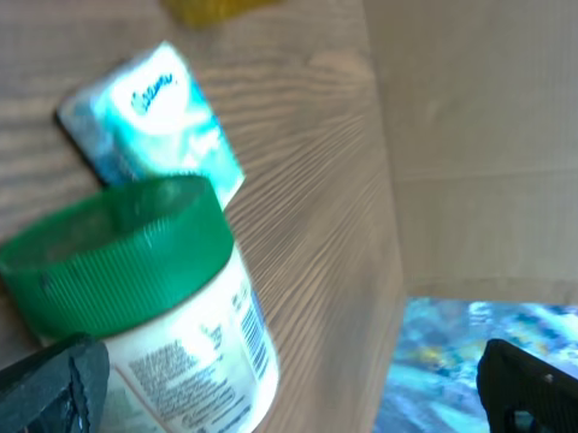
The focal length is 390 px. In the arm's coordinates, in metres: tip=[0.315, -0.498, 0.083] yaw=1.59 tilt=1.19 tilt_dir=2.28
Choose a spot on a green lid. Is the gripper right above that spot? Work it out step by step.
Green lid: at (107, 264)
Going straight down, the gripper lands at: (184, 345)
Error right in the picture ≈ -0.020 m
Error up in the picture ≈ 0.021 m
Picture right, in the arm's axes = (cos(yaw), sin(yaw)) = (cos(1.59), sin(1.59)) = (-0.019, 1.000)
Picture up, in the arm's axes = (-sin(yaw), cos(yaw)) = (-1.000, -0.019)
Move = error right × picture right + error up × picture up = -0.020 × (-0.019, 1.000) + 0.021 × (-1.000, -0.019) = (-0.021, -0.020) m
Goal = tip + move = (0.315, -0.498) + (-0.021, -0.020) = (0.294, -0.518) m
Distance to move = √((-0.021)² + (-0.020)²) = 0.029 m
Lined up (within 0.02 m)? 0.029 ≥ 0.02, so no
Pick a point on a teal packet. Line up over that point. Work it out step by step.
Teal packet: at (139, 120)
Going straight down, the gripper lands at: (184, 345)
Error right in the picture ≈ 0.006 m, after correcting for the viewing angle (in raw pixels, the point is left of the landing spot)
Error up in the picture ≈ 0.075 m
Picture right, in the arm's axes = (cos(yaw), sin(yaw)) = (cos(1.59), sin(1.59)) = (-0.019, 1.000)
Picture up, in the arm's axes = (-sin(yaw), cos(yaw)) = (-1.000, -0.019)
Move = error right × picture right + error up × picture up = 0.006 × (-0.019, 1.000) + 0.075 × (-1.000, -0.019) = (-0.075, 0.005) m
Goal = tip + move = (0.315, -0.498) + (-0.075, 0.005) = (0.240, -0.493) m
Distance to move = √((-0.075)² + 0.005²) = 0.075 m
Lined up to begin with (within 0.02 m)? 0.075 ≥ 0.02, so no
